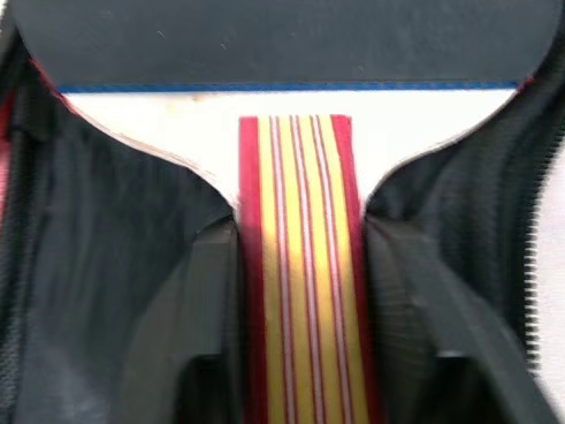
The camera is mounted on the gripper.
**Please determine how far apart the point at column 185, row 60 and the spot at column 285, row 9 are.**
1.1 in

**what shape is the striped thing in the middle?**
Long, straight-sided strip with a squared-off end

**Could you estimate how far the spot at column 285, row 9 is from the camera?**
4.4 in

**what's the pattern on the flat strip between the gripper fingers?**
It has red and yellow stripes running lengthwise, with thin pale lines between them.

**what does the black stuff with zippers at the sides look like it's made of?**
Black fabric

